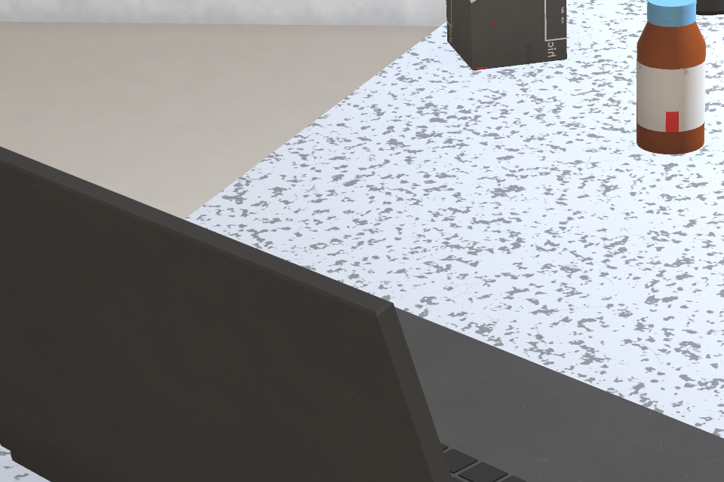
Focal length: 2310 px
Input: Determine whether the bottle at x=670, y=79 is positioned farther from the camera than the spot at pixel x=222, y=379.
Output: Yep.
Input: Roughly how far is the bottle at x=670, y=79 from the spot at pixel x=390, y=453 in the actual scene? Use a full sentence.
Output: The direct distance between the bottle at x=670, y=79 and the spot at pixel x=390, y=453 works out to 65.5 centimeters.
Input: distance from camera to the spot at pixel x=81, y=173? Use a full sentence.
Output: The photo places the spot at pixel x=81, y=173 at a depth of 342.2 centimeters.
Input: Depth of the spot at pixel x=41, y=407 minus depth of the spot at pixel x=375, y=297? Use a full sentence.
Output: Seen from the camera, the spot at pixel x=41, y=407 lies further off than the spot at pixel x=375, y=297 by about 26.9 centimeters.
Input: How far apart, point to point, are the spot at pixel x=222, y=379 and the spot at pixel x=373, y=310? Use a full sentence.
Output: The direct distance between the spot at pixel x=222, y=379 and the spot at pixel x=373, y=310 works out to 13.4 centimeters.
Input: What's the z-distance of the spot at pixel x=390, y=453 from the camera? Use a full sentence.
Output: The distance from the camera to the spot at pixel x=390, y=453 is 82.0 centimeters.
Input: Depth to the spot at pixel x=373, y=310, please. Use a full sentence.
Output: The scene depth at the spot at pixel x=373, y=310 is 76.7 centimeters.
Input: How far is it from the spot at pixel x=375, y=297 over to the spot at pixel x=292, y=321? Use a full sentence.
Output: The estimated distance from the spot at pixel x=292, y=321 to the spot at pixel x=375, y=297 is 5.0 centimeters.
